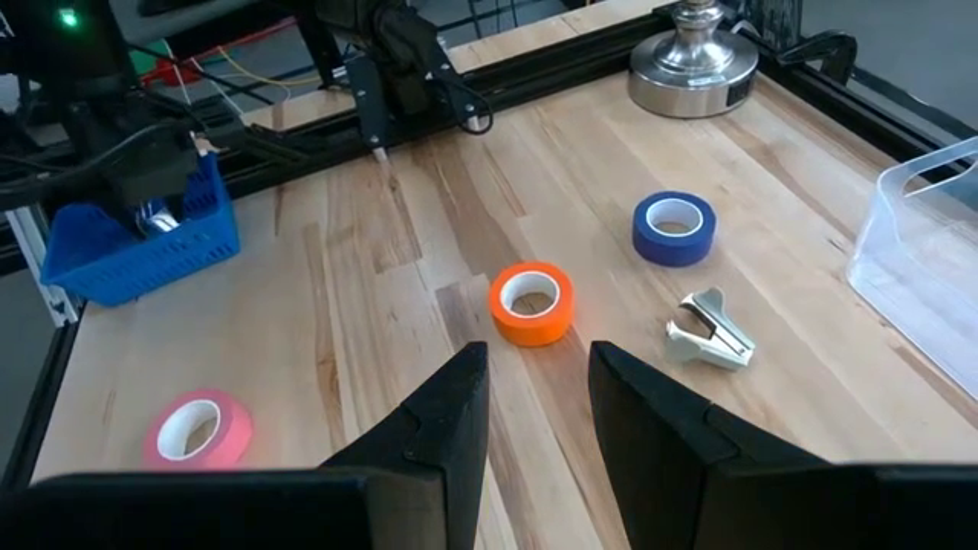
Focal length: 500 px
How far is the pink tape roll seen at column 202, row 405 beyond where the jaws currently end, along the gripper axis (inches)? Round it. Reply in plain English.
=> The remaining forward travel before the fingers are even with the pink tape roll seen at column 202, row 405 is 8 in.
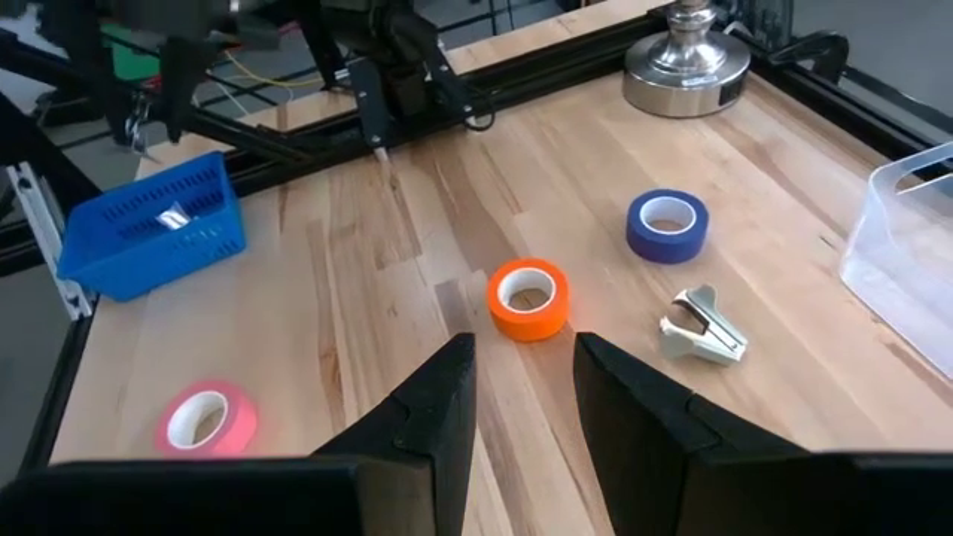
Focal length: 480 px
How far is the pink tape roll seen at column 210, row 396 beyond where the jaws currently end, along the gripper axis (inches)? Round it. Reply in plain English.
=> The remaining forward travel before the fingers are even with the pink tape roll seen at column 210, row 396 is 8 in.
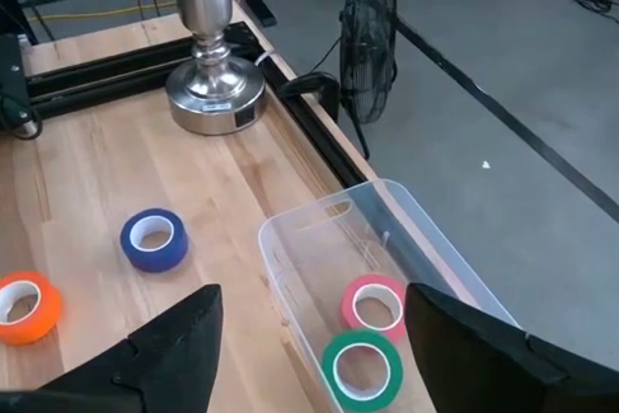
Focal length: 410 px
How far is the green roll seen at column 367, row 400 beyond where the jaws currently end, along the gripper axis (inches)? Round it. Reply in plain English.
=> The remaining forward travel before the fingers are even with the green roll seen at column 367, row 400 is 6 in.
